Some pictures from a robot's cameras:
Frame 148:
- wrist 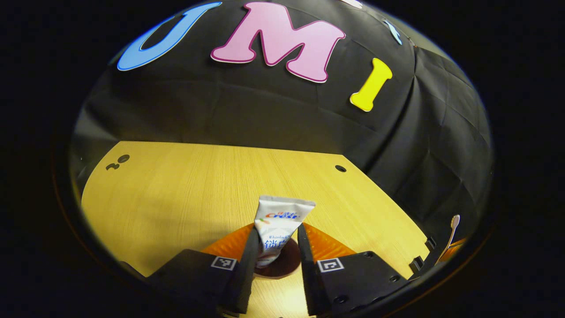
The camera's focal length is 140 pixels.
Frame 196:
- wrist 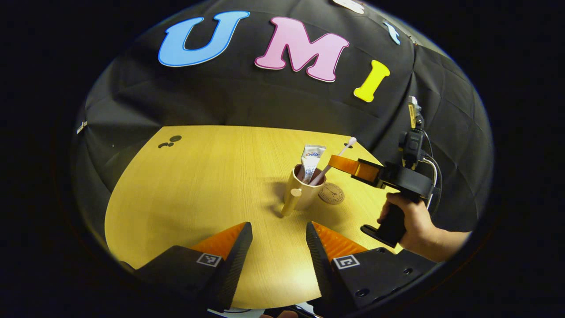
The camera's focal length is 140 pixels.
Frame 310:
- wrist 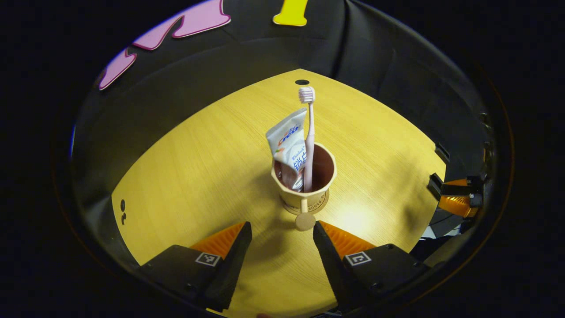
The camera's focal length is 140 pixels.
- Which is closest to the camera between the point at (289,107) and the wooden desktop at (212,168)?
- the wooden desktop at (212,168)
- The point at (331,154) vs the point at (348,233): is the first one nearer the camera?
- no
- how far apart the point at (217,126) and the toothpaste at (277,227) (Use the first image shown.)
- Somewhere around 41.1 cm.
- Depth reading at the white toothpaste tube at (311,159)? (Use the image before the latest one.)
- Roughly 29.2 cm.
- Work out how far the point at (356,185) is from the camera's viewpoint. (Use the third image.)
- Estimated at 24.5 cm.
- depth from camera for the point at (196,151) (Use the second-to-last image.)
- 42.2 cm.
